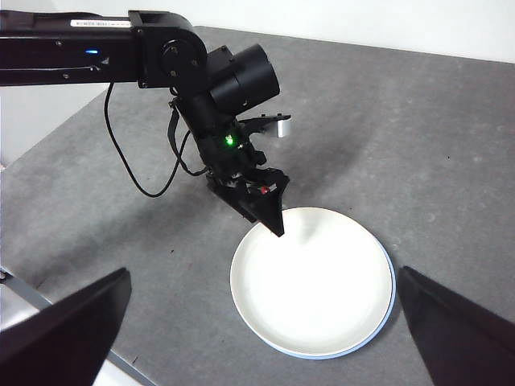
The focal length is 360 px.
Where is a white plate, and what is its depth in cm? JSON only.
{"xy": [315, 282], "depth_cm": 48.3}
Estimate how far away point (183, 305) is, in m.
0.496
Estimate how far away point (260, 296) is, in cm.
47.7
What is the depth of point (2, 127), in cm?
130.4
